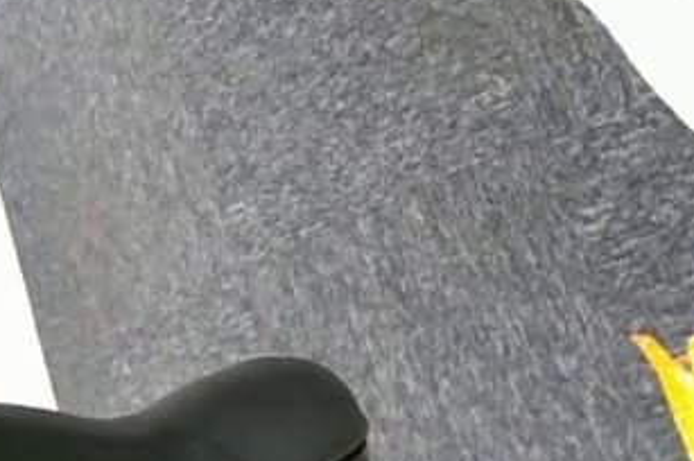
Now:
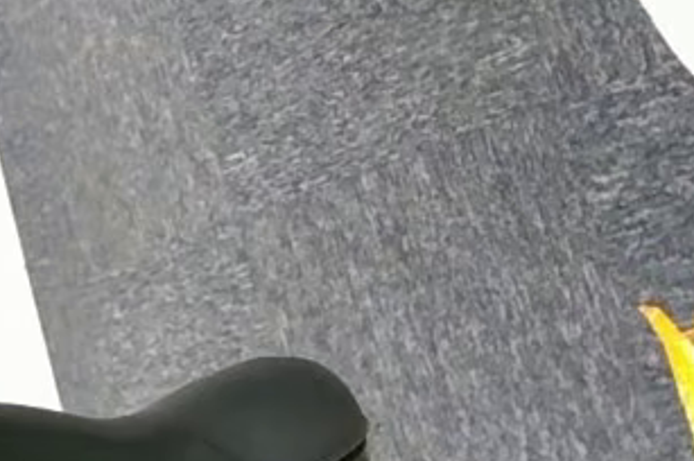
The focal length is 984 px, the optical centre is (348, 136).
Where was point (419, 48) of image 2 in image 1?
[408, 92]
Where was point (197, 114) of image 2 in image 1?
[198, 166]
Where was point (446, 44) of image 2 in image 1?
[433, 87]
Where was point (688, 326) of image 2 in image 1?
[679, 353]
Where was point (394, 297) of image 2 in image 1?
[394, 338]
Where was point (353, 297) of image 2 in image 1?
[355, 341]
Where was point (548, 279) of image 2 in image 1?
[542, 312]
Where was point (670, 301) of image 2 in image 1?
[660, 329]
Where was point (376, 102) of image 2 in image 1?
[369, 147]
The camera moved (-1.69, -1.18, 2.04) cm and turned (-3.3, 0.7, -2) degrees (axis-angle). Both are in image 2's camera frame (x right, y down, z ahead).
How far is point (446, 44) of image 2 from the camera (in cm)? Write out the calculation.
Same point in image 1: (433, 87)
Lens distortion: small
Without the rotation = (433, 87) rotated by (3.3, -0.7, 2) degrees = (424, 33)
Parallax in x = 424 - 446 = -22 px
Pixels from centre = 424 - 348 = 76 px
Depth = (focal length * move right - pixels from centre * move ahead) / parallax = (984 * (-1.69) - 76 * 2.04) / (-22) = (-1662.96 - 155.04) / (-22) = -1818 / (-22) = 82.6 cm
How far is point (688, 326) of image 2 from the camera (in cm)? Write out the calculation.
Same point in image 1: (679, 353)
Lens distortion: small
Without the rotation = (679, 353) rotated by (3.3, -0.7, 2) degrees = (655, 305)
Parallax in x = 655 - 688 = -33 px
Pixels from centre = 655 - 348 = 307 px
Depth = (focal length * move right - pixels from centre * move ahead) / parallax = (984 * (-1.69) - 307 * 2.04) / (-33) = (-1662.96 - 626.28) / (-33) = -2289.24 / (-33) = 69.4 cm
